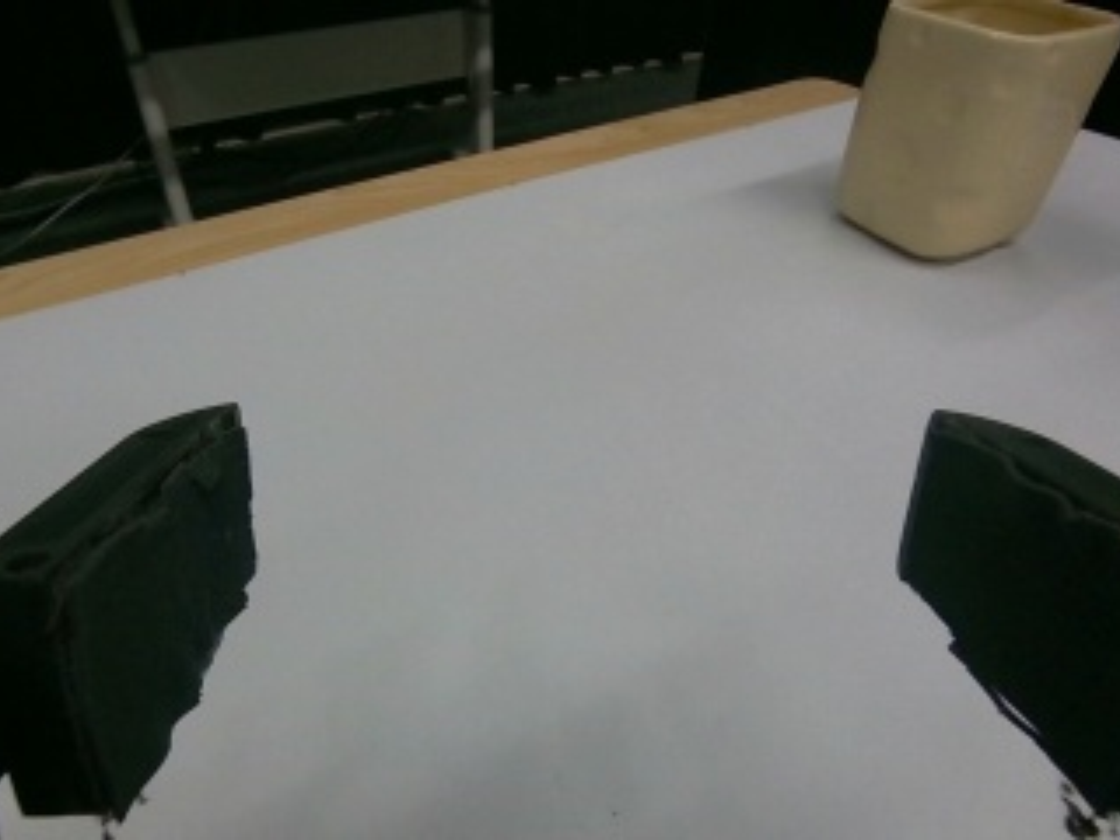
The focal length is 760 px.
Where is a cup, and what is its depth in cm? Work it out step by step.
Pixel: (988, 68)
Endpoints: (866, 88), (1067, 151)
Size in pixels = √((1067 - 866)² + (151 - 88)²) = 211 px
Real size ≈ 10.0 cm
Depth = focal length × real size / size in pixels = 760 × 10.0 / 211 = 36.0 cm
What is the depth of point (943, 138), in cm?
35.8
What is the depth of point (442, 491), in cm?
27.0
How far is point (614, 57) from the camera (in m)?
2.520
